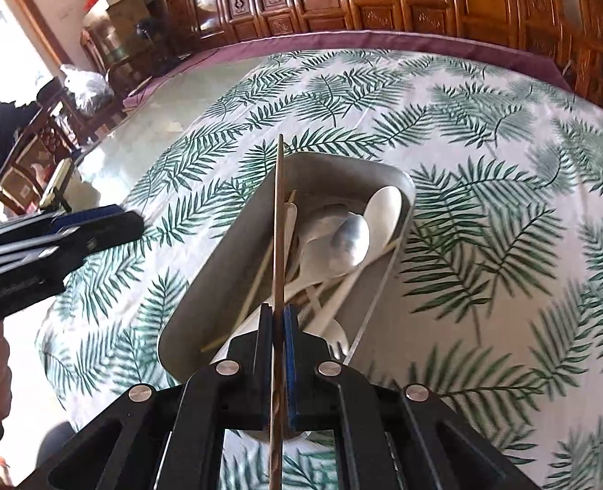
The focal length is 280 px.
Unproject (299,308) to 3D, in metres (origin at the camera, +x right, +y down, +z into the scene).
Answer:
(-0.001, 0.049, 0.210)

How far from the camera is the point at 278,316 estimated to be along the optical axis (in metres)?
0.120

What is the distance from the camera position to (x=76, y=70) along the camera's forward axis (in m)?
1.106

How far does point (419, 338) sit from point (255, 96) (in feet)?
1.508

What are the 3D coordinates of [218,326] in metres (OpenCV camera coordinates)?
(-0.067, 0.067, 0.216)

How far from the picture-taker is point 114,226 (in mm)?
127

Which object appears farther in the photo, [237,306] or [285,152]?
[285,152]

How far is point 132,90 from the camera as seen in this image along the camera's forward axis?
1221mm

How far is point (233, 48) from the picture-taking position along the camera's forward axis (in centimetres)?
112.7

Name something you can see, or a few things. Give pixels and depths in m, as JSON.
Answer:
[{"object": "brown chopstick", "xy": [277, 229], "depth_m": 0.150}, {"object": "metal spoon", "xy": [352, 240], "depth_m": 0.209}, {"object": "metal tray", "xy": [206, 265], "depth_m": 0.195}]

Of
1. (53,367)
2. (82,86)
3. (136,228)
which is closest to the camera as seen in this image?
(136,228)

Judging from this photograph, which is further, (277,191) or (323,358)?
(277,191)

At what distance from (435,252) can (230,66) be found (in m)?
0.692

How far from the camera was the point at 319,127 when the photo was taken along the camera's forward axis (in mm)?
346

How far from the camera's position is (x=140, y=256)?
0.298 meters

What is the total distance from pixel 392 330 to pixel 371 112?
28.7 cm

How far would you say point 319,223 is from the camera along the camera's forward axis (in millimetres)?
232

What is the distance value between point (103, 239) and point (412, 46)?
100.8 cm
